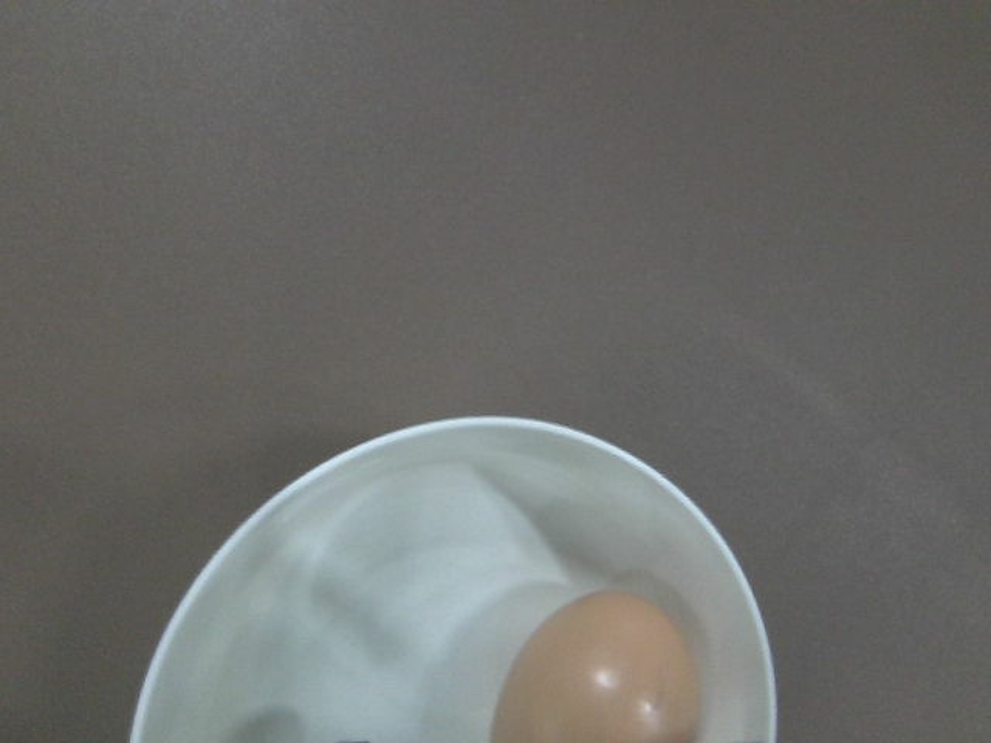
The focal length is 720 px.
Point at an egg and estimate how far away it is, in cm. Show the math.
Position in the image: (598, 675)
Opposite edges: (511, 665), (700, 665)
Apparent size = 700 − 511 = 189 px
True size ≈ 4.0 cm
Depth = focal length × true size / apparent size = 720 × 4.0 / 189 = 15.2 cm
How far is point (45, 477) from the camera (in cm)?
16.2
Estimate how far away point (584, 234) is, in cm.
18.7
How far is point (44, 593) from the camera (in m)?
0.160
